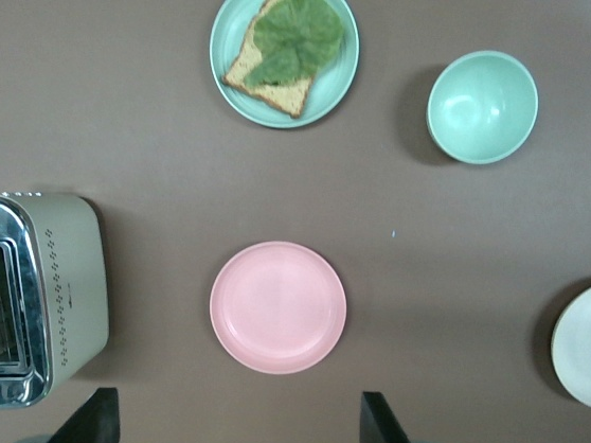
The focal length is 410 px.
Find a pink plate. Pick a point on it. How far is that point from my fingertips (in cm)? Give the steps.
Where the fingertips would meet: at (240, 414), depth ≈ 16.4 cm
Pink plate: at (278, 296), depth ≈ 60.8 cm
Forward = object depth - fingertip depth = 60.8 - 16.4 = 44.4 cm
Right of the fingertips ≈ 2.8 cm
Down from the fingertips ≈ -0.7 cm
Straight-line distance = √(forward² + right² + down²) = √(44.4² + 2.8² + (-0.7)²) = 44.5 cm
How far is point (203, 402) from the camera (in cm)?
64.0
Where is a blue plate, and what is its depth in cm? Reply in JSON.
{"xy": [329, 89], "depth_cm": 55.2}
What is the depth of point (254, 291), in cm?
60.9
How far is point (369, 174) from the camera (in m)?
0.58
